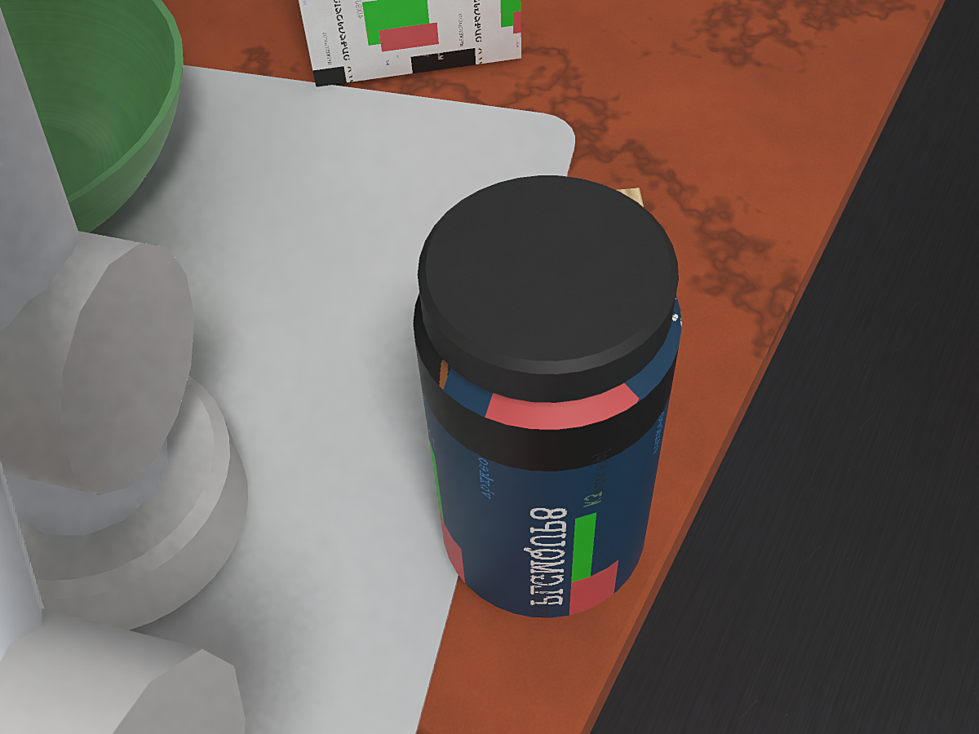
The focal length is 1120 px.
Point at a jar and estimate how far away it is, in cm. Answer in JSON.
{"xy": [546, 386], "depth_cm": 24.3}
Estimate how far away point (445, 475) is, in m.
0.299
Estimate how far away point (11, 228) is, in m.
0.246
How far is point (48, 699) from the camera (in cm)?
13.3
